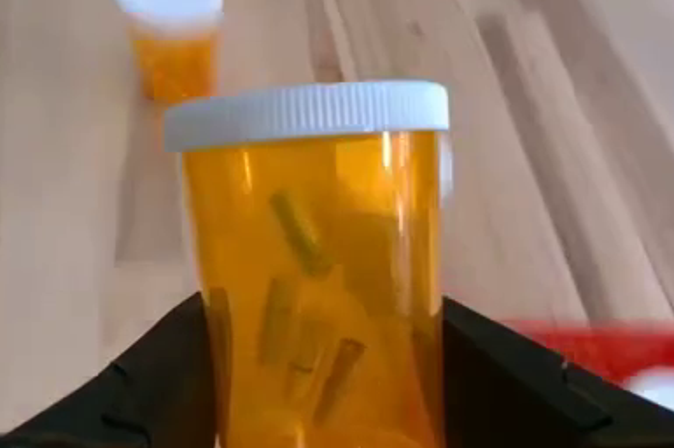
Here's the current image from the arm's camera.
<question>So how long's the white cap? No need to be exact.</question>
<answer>Approx. 41 mm</answer>
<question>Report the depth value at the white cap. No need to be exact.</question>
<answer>Approx. 73 mm</answer>
